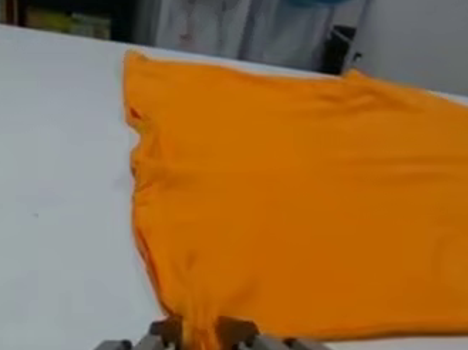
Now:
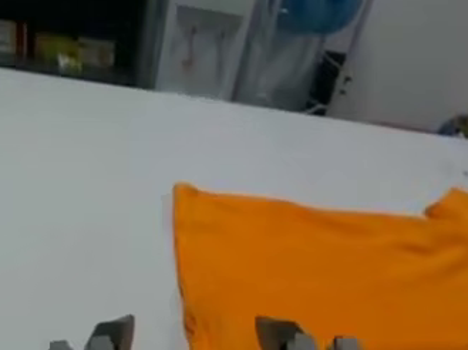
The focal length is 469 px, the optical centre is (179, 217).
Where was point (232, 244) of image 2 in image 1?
[215, 203]
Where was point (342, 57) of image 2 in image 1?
[351, 32]
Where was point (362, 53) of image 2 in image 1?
[372, 27]
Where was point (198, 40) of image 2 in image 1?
[197, 12]
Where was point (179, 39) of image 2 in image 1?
[177, 10]
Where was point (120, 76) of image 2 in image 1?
hidden
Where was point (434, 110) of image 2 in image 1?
[449, 88]
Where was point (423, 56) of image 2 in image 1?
[438, 30]
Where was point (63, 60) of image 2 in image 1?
hidden
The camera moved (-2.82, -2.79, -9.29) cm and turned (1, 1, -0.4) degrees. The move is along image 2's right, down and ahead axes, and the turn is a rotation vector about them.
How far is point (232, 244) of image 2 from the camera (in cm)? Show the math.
In image 1: (215, 203)
Lens distortion: small
Without the rotation = (215, 203) rotated by (-1, -1, 0.4) degrees = (207, 211)
Parallax in y = 211 - 244 = -33 px
Pixels from centre = 211 - 217 = -6 px
Depth = (focal length * move down - pixels from centre * move ahead) / parallax = (469 * (-2.79) - (-6) * (-9.29)) / (-33) = (-1308.51 - 55.74) / (-33) = -1364.25 / (-33) = 41.3 cm
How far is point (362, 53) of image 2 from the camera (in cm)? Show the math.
In image 1: (372, 27)
Lens distortion: small
Without the rotation = (372, 27) rotated by (-1, -1, 0.4) degrees = (362, 39)
Parallax in y = 39 - 53 = -14 px
Pixels from centre = 39 - 217 = -178 px
Depth = (focal length * move down - pixels from centre * move ahead) / parallax = (469 * (-2.79) - (-178) * (-9.29)) / (-14) = (-1308.51 - 1653.62) / (-14) = -2962.13 / (-14) = 211.6 cm
